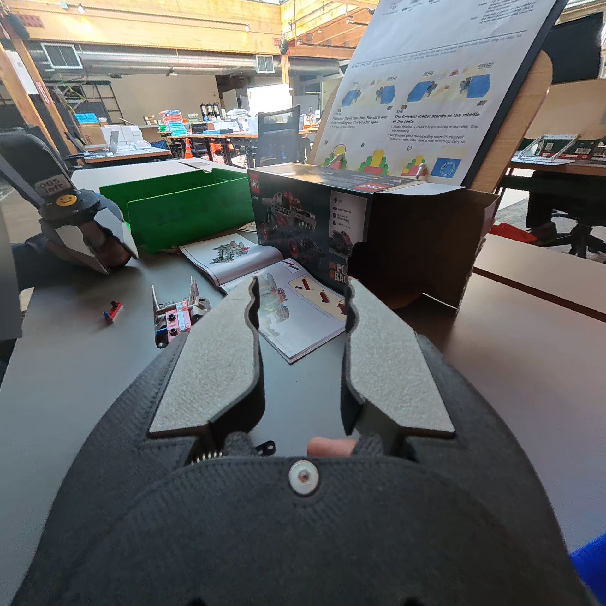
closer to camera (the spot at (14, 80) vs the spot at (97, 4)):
The spot at (14, 80).
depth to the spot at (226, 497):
5 cm.
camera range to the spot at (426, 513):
5 cm.
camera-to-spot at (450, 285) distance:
31 cm.
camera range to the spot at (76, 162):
322 cm.
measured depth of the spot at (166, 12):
499 cm.
